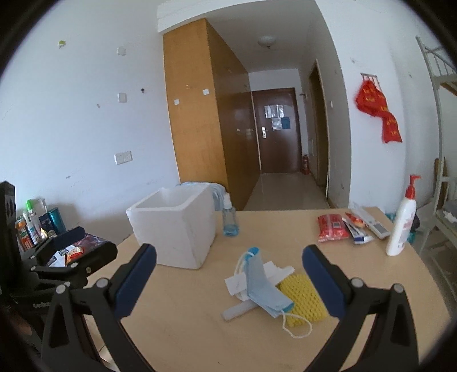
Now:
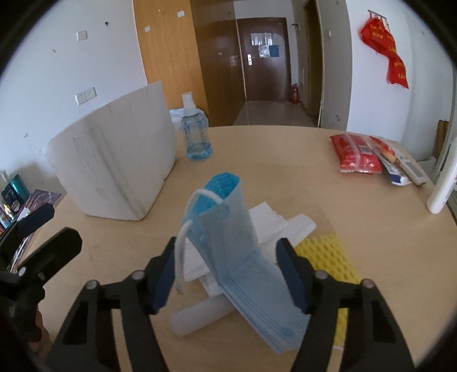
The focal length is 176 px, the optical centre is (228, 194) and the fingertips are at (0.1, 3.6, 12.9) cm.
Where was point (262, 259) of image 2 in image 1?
[268, 283]
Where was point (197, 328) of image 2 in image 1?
[236, 315]
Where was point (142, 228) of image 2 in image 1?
[200, 273]
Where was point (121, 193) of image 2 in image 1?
[192, 253]
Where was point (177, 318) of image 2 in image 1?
[226, 311]
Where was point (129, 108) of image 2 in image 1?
[198, 204]
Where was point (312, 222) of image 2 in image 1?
[293, 269]
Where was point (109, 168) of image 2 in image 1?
[188, 238]
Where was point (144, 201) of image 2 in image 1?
[201, 258]
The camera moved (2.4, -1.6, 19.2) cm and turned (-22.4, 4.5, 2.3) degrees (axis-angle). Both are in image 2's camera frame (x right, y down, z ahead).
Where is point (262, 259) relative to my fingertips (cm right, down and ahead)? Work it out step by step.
In image 1: (268, 283)
Lens distortion: too large to triangulate
Depth by eye ≈ 13.6 cm
Right of the camera ≈ 2.7 cm
Down from the camera ≈ 5.3 cm
Offset = (right, down, depth) − fingertips = (2.7, 5.3, 13.6) − (0.1, 3.6, 12.9) = (2.6, 1.7, 0.7) cm
Between the fingers? maybe
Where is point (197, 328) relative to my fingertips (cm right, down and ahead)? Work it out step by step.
In image 1: (236, 315)
Lens distortion: too large to triangulate
Depth by eye ≈ 11.5 cm
Right of the camera ≈ -2.7 cm
Down from the camera ≈ 11.3 cm
Offset = (right, down, depth) − fingertips = (-2.7, 11.3, 11.5) − (0.1, 3.6, 12.9) = (-2.8, 7.7, -1.4) cm
Between the fingers? no
